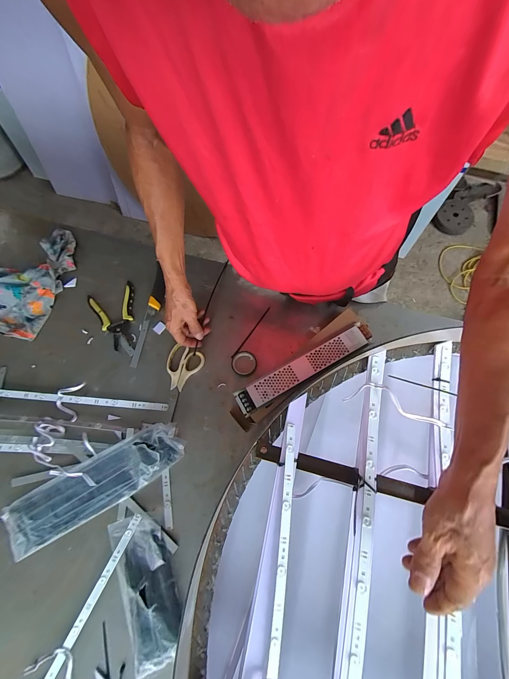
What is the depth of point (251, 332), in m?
0.594
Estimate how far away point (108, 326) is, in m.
0.603
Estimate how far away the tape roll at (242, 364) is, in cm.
56.5
